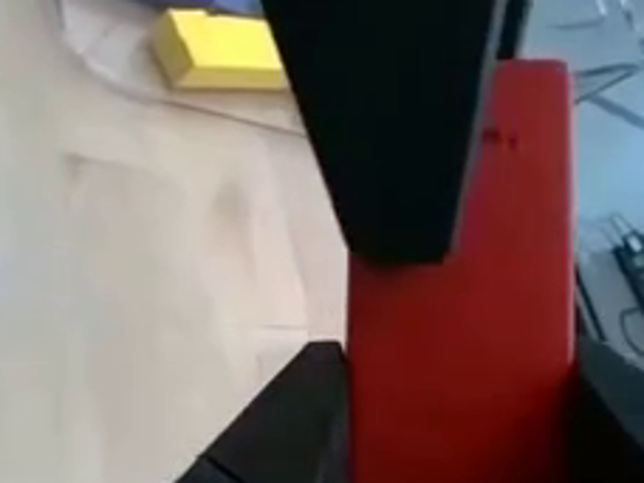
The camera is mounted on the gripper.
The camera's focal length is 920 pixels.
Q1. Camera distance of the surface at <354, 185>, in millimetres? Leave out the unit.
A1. 93

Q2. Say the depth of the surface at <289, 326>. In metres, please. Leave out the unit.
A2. 0.327

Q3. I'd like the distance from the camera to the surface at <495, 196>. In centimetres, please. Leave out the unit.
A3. 9.9

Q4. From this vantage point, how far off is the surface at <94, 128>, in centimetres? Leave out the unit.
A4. 30.9

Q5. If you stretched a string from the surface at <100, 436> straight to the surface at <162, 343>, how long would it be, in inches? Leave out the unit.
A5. 1.5

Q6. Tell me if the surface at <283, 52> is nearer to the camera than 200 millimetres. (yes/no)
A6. yes

